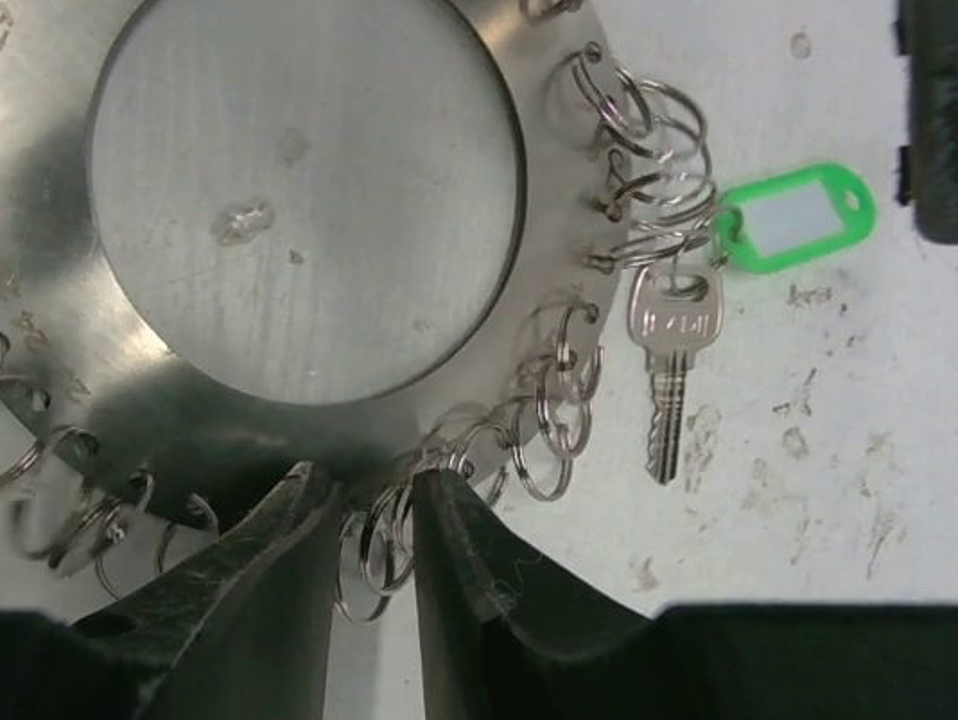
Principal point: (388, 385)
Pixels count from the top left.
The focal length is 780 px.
### Determine the 3D coordinates of the green tag in the camera frame, defined as x forward, y left, z up, and express them in cm.
19.0, -10.2, 4.1

### Tell me the x, y and z of the silver key as seen from the camera, in cm, with x forward, y left, z up.
18.3, -6.8, 1.8

